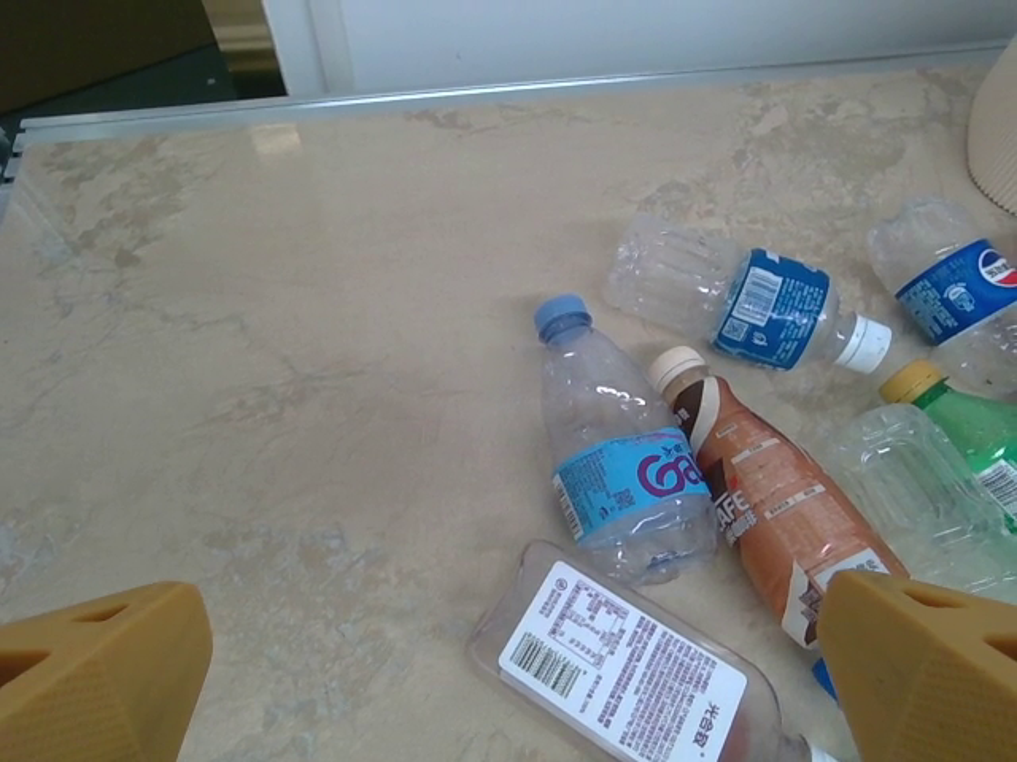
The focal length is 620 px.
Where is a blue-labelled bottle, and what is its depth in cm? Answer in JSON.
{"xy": [633, 496], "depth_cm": 28.7}
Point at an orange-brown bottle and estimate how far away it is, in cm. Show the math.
Location: (796, 531)
Edge pixels: (718, 515), (802, 451)
Apparent size = sqrt((802 - 718)^2 + (515 - 451)^2) = 106 px
Real size ≈ 5.0 cm
Depth = focal length * real size / apparent size = 620 * 5.0 / 106 = 29.2 cm
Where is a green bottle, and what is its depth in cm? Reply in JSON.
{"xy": [979, 424], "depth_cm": 31.3}
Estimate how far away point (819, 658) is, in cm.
27.6
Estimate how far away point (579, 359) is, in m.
0.336
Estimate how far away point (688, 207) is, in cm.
45.9
